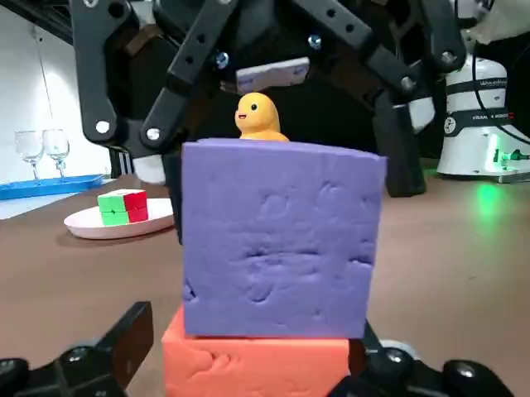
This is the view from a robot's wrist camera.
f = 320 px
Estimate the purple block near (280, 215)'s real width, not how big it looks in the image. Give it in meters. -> I'd say 0.058 m.
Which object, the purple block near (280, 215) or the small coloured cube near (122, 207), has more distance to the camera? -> The small coloured cube is deeper.
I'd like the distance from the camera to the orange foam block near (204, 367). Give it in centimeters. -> Around 10.3 cm.
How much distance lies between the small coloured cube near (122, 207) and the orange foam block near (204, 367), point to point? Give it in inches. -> roughly 16.1 in
